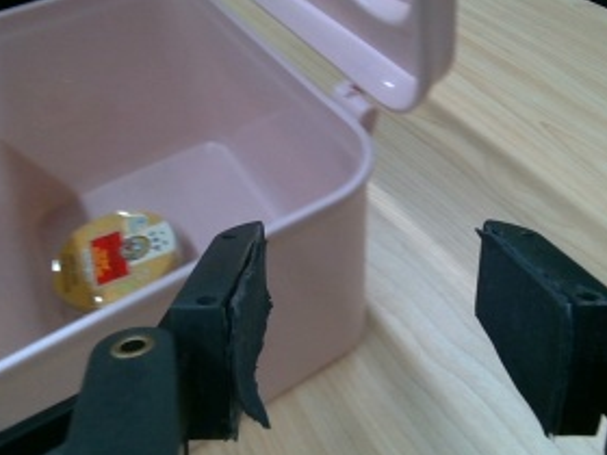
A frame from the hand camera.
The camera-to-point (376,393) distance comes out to 23.3 centimeters.
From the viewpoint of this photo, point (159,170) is 34.9 centimeters away.
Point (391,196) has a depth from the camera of 31.5 centimeters.
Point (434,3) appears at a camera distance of 14.7 centimeters.
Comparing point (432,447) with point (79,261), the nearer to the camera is point (432,447).
